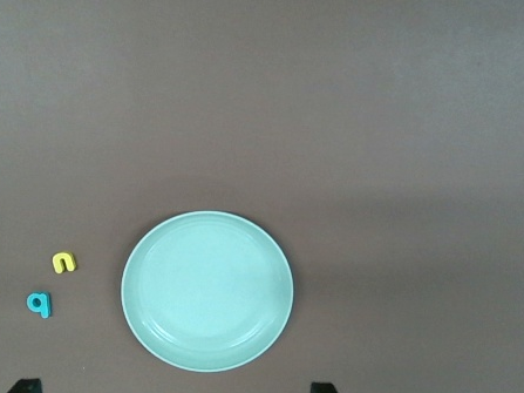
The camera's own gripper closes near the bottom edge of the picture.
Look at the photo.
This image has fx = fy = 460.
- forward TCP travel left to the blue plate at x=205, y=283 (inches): 14.8
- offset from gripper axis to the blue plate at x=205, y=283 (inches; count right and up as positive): (0.3, -2.0)
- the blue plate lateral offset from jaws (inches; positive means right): 0.3
